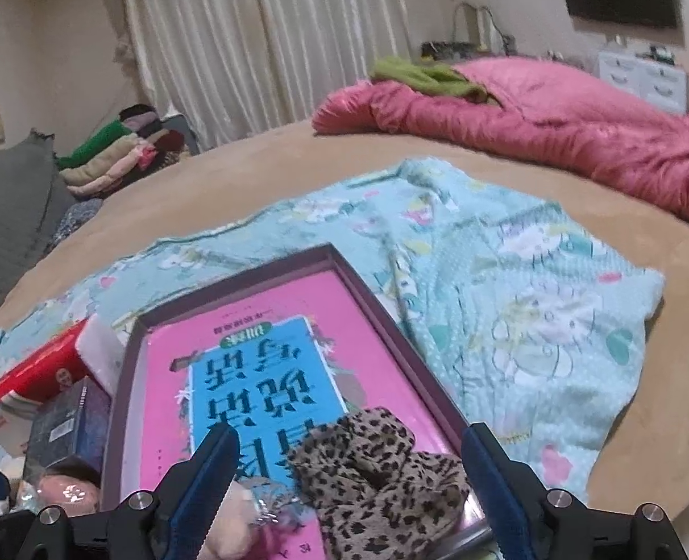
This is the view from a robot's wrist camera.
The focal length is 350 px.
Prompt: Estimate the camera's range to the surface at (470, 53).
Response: Looks like 2544 millimeters.

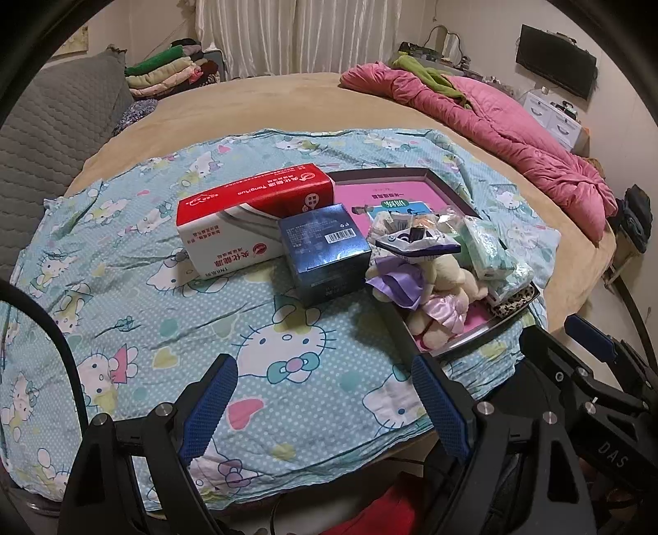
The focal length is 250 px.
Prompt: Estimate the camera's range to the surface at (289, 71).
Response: Looks like 1910 millimeters.

